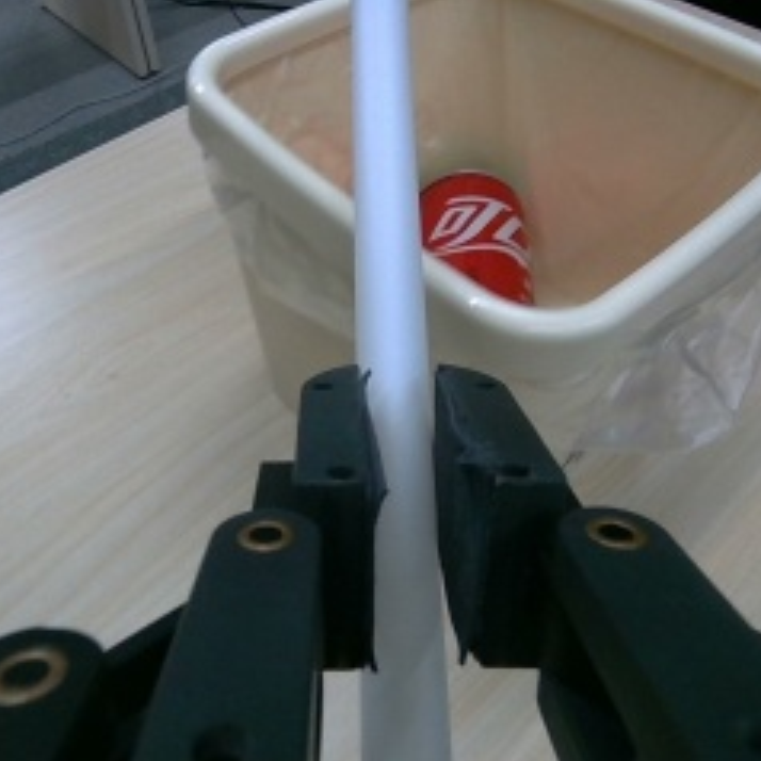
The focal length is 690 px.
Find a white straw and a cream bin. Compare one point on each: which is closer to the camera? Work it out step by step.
White straw: pixel (394, 266), depth: about 11.4 cm
Cream bin: pixel (695, 257), depth: about 16.7 cm
Compare the depths: 11.4 < 16.7
Closer to the camera: white straw
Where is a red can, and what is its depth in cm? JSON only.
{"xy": [484, 238], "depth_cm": 29.2}
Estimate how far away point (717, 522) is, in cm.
28.3
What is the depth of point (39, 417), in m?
0.32
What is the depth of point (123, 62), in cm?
172.1
